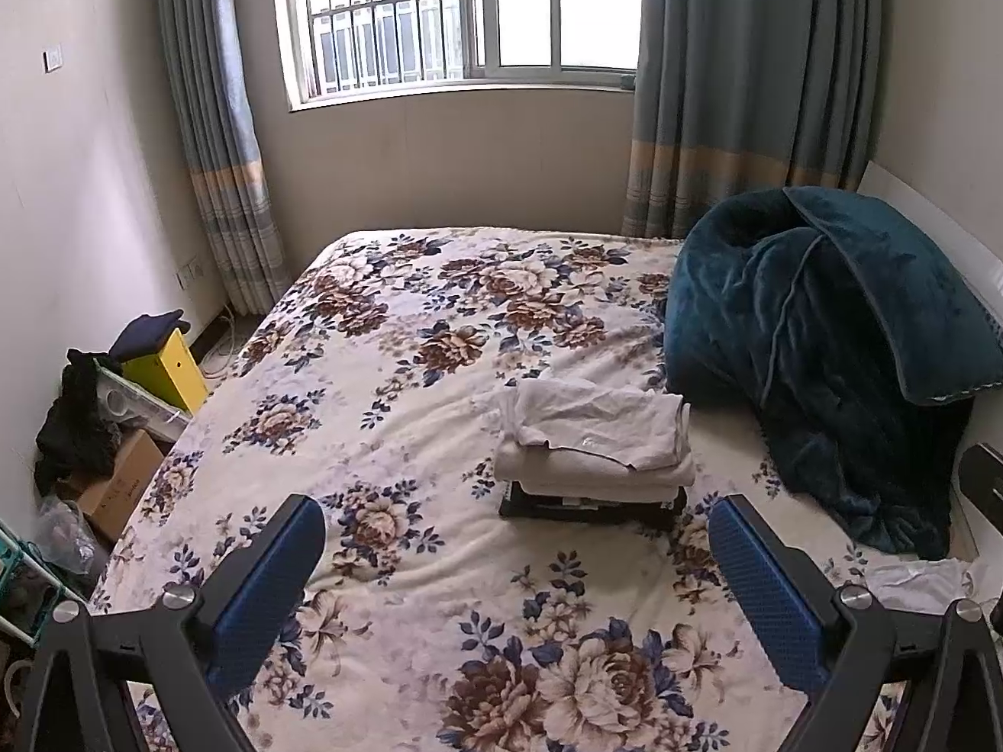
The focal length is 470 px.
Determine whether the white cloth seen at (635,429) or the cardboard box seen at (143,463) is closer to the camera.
white cloth
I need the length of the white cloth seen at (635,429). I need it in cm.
27.5
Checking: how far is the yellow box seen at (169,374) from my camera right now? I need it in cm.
124.5
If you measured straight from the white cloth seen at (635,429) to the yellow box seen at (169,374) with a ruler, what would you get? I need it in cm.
144.6
